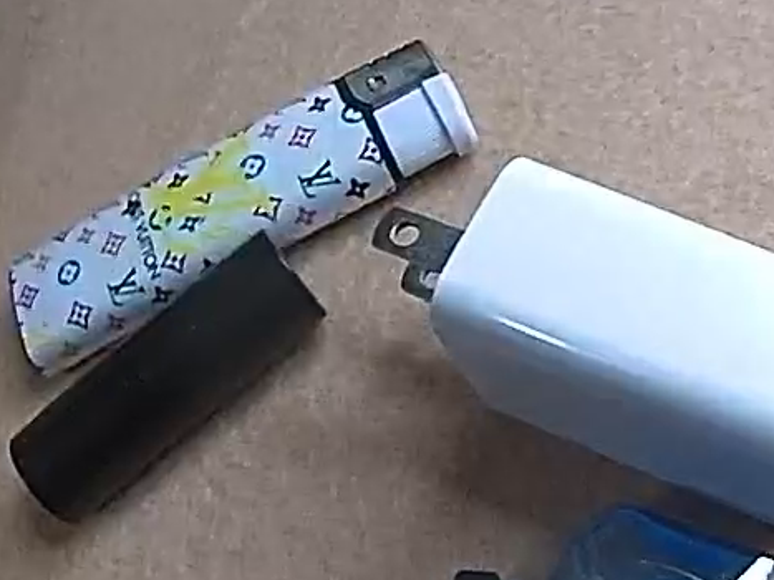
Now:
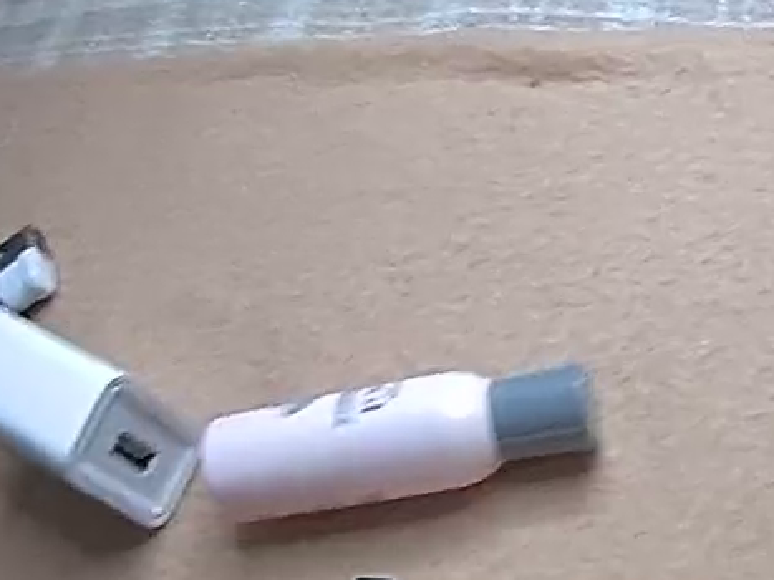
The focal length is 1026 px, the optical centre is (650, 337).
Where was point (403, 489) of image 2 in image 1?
out of view
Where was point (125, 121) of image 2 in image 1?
out of view
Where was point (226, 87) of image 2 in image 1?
out of view
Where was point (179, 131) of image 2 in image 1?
out of view
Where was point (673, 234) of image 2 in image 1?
out of view
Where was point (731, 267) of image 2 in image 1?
out of view
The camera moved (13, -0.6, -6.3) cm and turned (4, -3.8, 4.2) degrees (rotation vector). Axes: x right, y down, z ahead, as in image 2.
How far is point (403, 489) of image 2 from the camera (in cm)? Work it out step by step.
Same point in image 1: out of view, so can't triangulate
Depth by eye ≈ 17.6 cm
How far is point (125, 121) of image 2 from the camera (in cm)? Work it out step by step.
Same point in image 1: out of view, so can't triangulate
Depth by eye ≈ 25.1 cm
